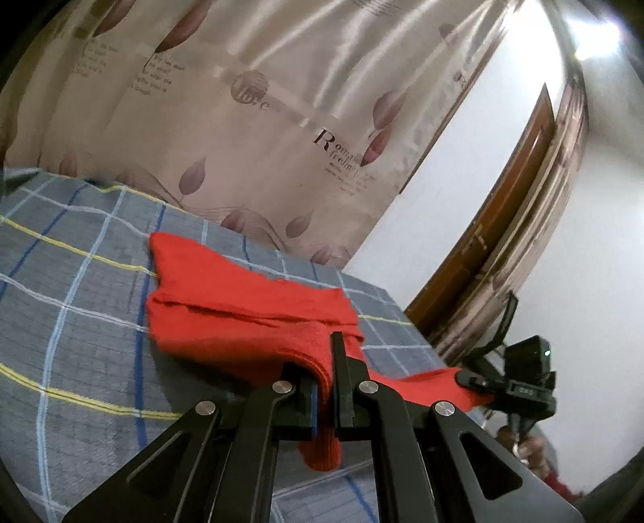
> Point (465, 309) closer than point (214, 277)? Yes or no?
No.
> Point (510, 421) closer than point (286, 79)? Yes or no?
Yes.
> Point (375, 361) closer than point (403, 285)? Yes or no?
Yes.
